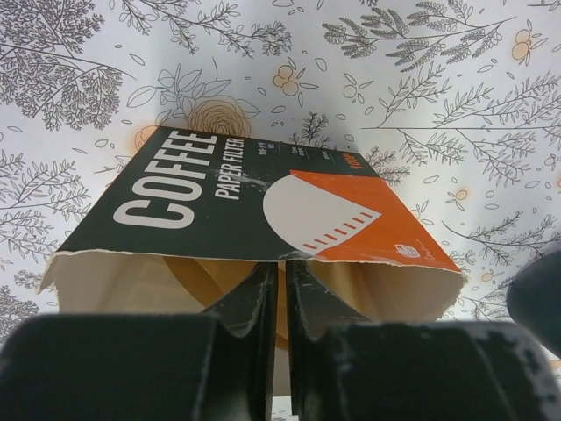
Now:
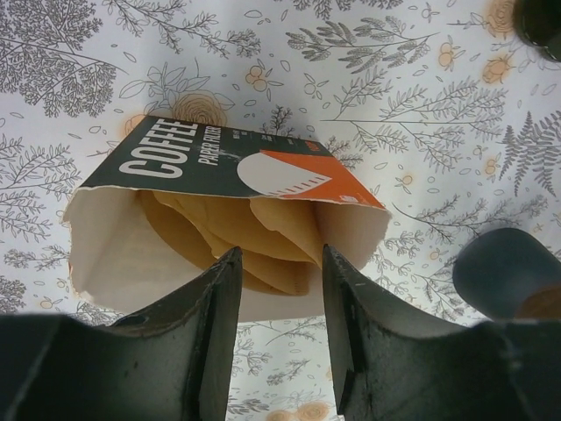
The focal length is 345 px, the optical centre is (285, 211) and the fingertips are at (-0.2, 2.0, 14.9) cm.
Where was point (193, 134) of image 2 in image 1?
[211, 152]
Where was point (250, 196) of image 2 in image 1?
[279, 259]
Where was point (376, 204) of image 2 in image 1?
[444, 260]
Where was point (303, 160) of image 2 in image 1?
[343, 185]
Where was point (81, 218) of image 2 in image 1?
[67, 279]
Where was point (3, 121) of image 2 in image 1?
[0, 136]
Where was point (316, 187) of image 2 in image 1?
[363, 229]
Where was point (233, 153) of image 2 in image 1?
[258, 179]
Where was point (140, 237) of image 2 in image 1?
[151, 274]
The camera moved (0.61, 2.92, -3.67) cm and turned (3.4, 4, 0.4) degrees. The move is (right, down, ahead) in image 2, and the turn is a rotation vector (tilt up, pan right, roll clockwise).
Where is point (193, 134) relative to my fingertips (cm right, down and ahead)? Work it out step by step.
Same point in image 1: (211, 152)
Lens distortion: small
Without the rotation = (211, 152) rotated by (-3.4, -4, -0.4) degrees = (186, 173)
Shift in y = 173 - 134 = 39 px
Pixels from centre = 173 - 211 = -38 px
Depth = (focal length * move down - pixels from centre * move ahead) / shift = (345 * 2.92 - (-38) * (-3.67)) / 39 = (1007.4 - 139.46) / 39 = 867.94 / 39 = 22.3 cm
Right of the camera = (x - centre x) * depth / focal length = (193 - 285) * 22.3 / 345 = -5.9 cm
Down from the camera = (y - centre y) * depth / focal length = (134 - 211) * 22.3 / 345 = -5.0 cm
Offset = (right, down, depth) - fingertips = (-5.9, -5.0, 22.3) - (-0.2, 2.0, 14.9) = (-5.7, -7.0, 7.4) cm
Between the fingers? no
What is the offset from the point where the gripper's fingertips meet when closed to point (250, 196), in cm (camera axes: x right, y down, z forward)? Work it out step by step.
Same point in image 1: (279, 259)
Lens distortion: small
Without the rotation = (279, 259) rotated by (-3.4, -4, -0.4) degrees = (255, 280)
Shift in y = 280 - 196 = 84 px
Pixels from centre = 280 - 211 = 69 px
Depth = (focal length * move down - pixels from centre * move ahead) / shift = (345 * 2.92 - 69 * (-3.67)) / 84 = (1007.4 - (-253.23)) / 84 = 1260.63 / 84 = 15.0 cm
Right of the camera = (x - centre x) * depth / focal length = (250 - 285) * 15.0 / 345 = -1.5 cm
Down from the camera = (y - centre y) * depth / focal length = (196 - 211) * 15.0 / 345 = -0.7 cm
Offset = (right, down, depth) - fingertips = (-1.5, -0.7, 15.0) - (-0.2, 2.0, 14.9) = (-1.3, -2.7, 0.1) cm
Between the fingers? no
